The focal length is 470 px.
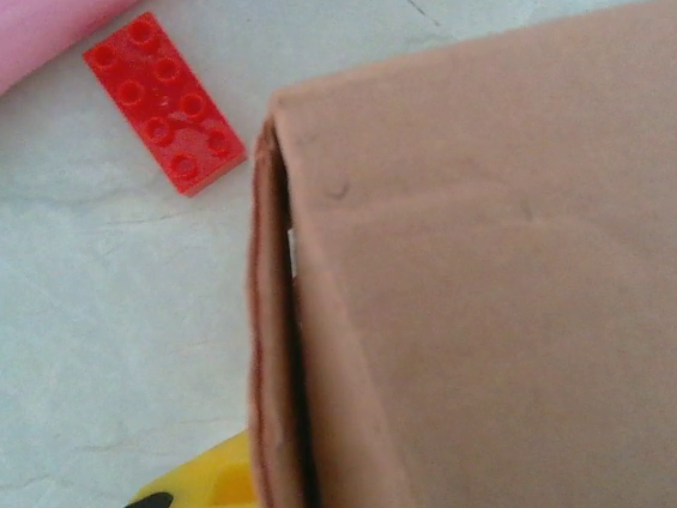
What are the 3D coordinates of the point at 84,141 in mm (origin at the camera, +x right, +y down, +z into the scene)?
(-106, -47, 193)

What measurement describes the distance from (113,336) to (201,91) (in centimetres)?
10.8

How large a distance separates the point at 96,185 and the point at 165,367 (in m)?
0.08

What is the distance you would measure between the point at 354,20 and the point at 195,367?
16.6 centimetres

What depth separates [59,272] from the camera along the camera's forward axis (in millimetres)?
193

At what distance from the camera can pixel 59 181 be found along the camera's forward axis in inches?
7.56

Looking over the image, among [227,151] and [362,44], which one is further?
[362,44]

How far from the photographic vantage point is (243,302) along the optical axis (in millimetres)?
204

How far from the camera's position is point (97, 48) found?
168 millimetres

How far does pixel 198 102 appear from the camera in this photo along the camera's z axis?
17.9 cm

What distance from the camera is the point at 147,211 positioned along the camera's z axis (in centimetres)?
19.7

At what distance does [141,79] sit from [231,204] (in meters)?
0.06

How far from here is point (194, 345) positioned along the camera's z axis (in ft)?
0.66

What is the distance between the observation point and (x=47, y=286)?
193mm

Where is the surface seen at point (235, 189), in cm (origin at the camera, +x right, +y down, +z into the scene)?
(-4.4, -2.7, 20.1)

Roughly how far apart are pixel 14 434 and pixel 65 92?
0.15 meters

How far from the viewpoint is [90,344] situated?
19.6cm

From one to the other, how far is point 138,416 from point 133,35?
0.15 meters

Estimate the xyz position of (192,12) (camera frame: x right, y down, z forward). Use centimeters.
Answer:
(-6.1, -10.1, 19.6)
